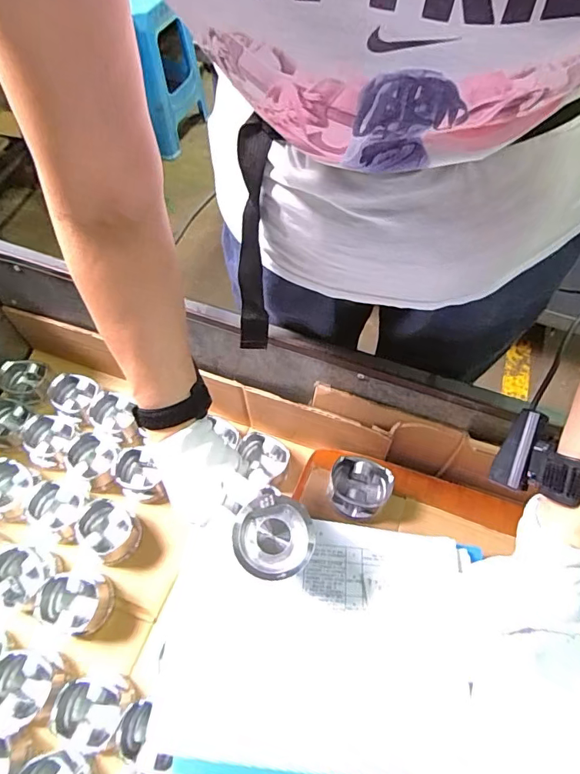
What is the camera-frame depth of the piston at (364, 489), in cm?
58.0
